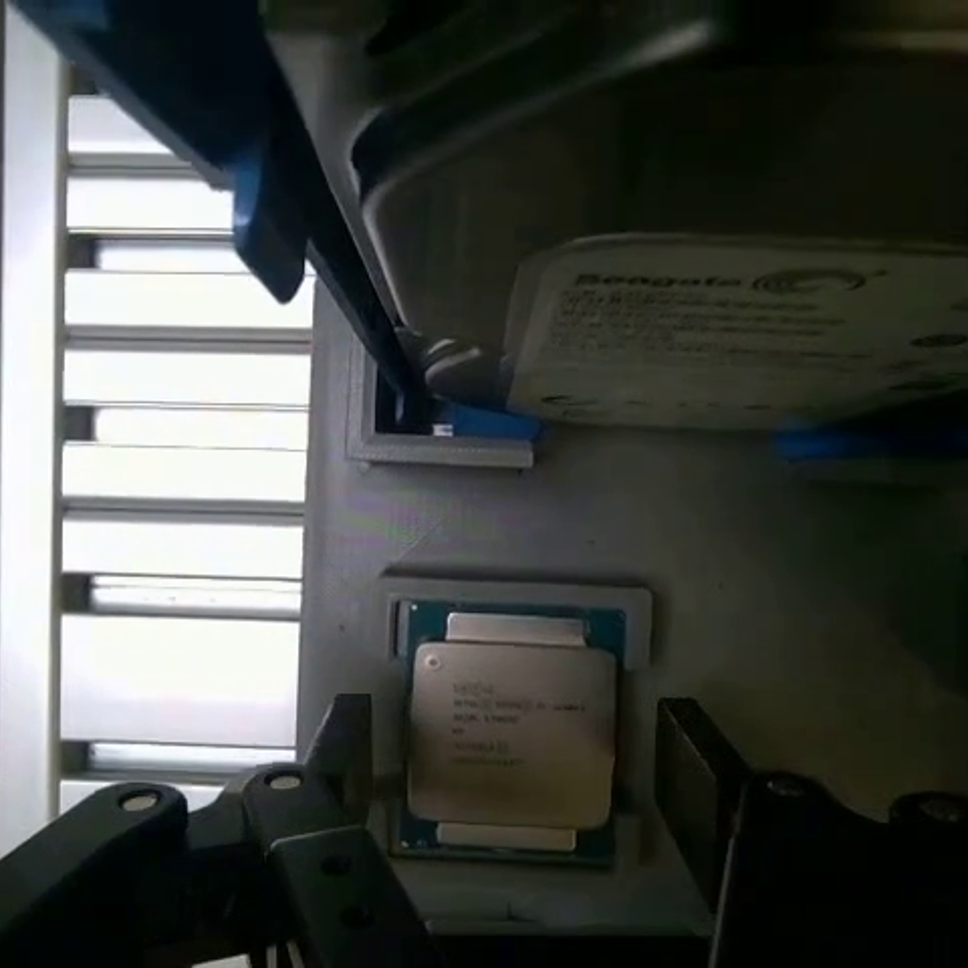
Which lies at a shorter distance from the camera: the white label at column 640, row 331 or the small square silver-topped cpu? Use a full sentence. Measured from the camera, the closer of the white label at column 640, row 331 and the small square silver-topped cpu is the white label.
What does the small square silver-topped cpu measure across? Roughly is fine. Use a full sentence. A gripper closing on the small square silver-topped cpu needs an opening of about 42 mm.
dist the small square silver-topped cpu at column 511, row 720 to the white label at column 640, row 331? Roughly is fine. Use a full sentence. As the crow flies, the small square silver-topped cpu at column 511, row 720 to the white label at column 640, row 331 is 106 mm.
